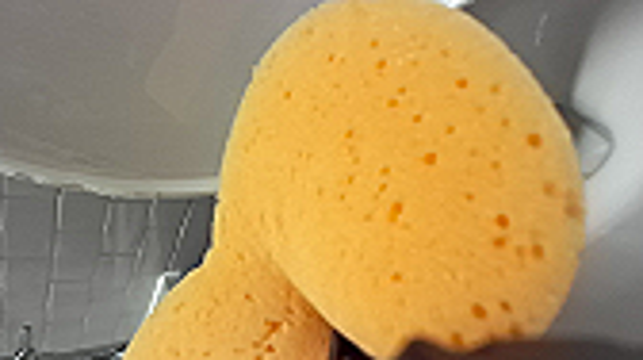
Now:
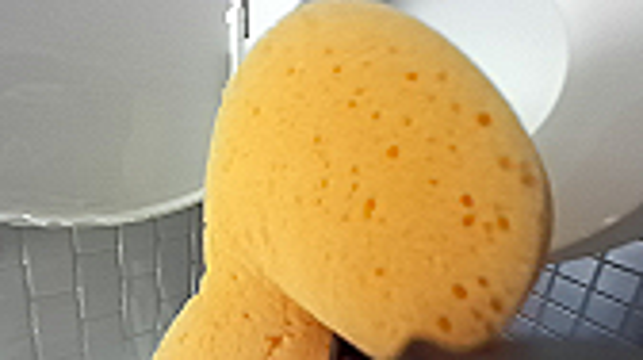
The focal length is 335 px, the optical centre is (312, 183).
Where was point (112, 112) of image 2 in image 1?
[145, 41]
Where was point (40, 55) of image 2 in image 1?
out of view
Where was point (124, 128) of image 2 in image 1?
[156, 67]
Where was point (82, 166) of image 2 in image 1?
[83, 106]
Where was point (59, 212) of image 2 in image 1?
[38, 162]
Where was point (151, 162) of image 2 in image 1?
[180, 124]
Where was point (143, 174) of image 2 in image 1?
[166, 136]
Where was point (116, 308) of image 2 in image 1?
[101, 226]
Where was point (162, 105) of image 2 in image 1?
[219, 50]
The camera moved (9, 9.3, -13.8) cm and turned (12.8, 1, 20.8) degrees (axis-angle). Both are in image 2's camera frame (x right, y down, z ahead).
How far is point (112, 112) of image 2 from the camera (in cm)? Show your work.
In image 1: (145, 41)
Lens distortion: small
With the camera's turn undone = (145, 41) rotated by (-12.8, -1, -20.8) degrees = (120, 186)
Parallax in y = 186 - 112 = 74 px
Pixels from centre = 186 - 183 = 3 px
Depth = (focal length * move down - pixels from centre * move ahead) / parallax = (335 * 9.3 - 3 * (-13.8)) / 74 = (3115.5 - (-41.4)) / 74 = 3156.9 / 74 = 42.7 cm
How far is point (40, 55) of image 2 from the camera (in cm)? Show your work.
In image 1: out of view, so can't triangulate
Depth by eye ≈ 38.2 cm
